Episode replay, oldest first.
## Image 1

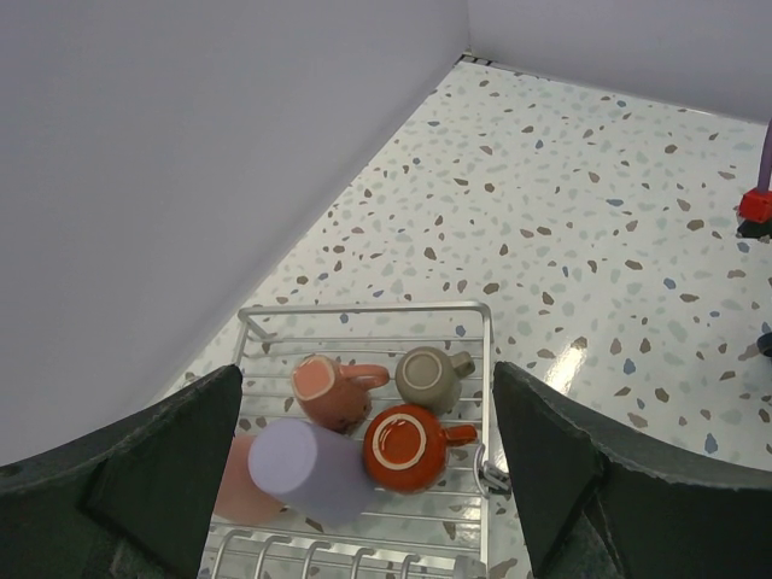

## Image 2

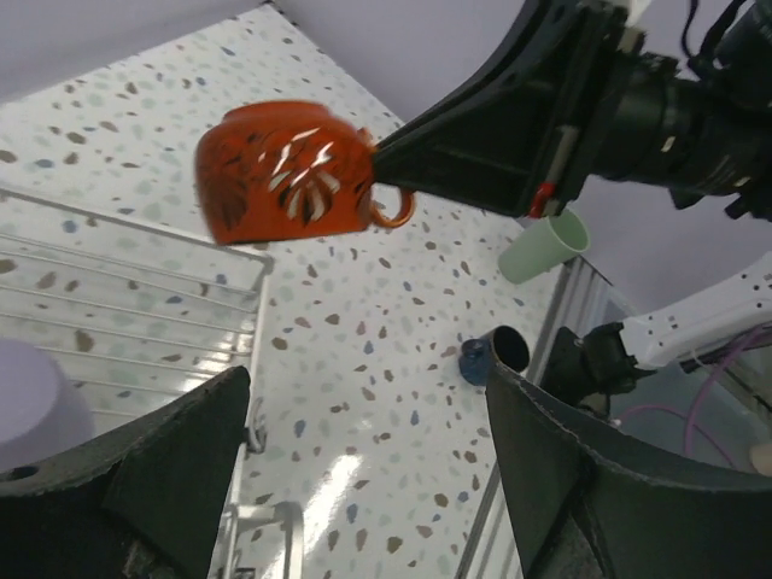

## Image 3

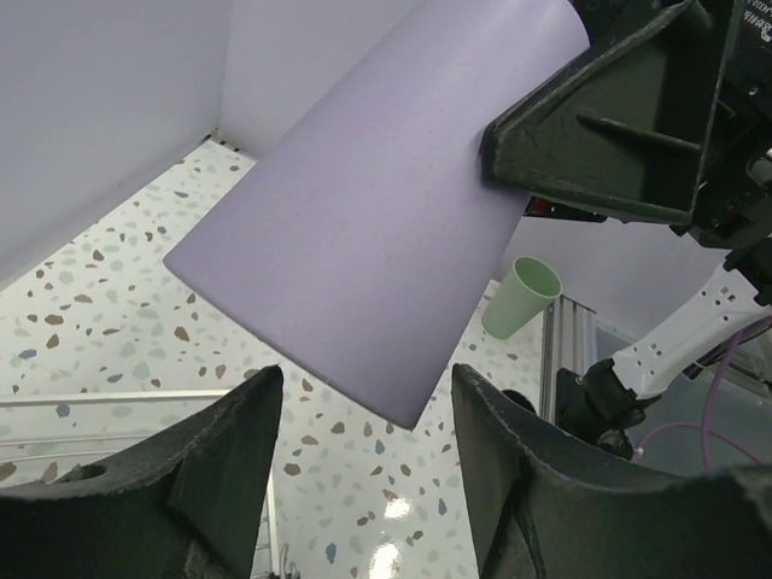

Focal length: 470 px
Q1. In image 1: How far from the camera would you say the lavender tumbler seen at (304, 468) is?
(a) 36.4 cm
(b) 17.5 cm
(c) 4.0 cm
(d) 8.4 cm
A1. a

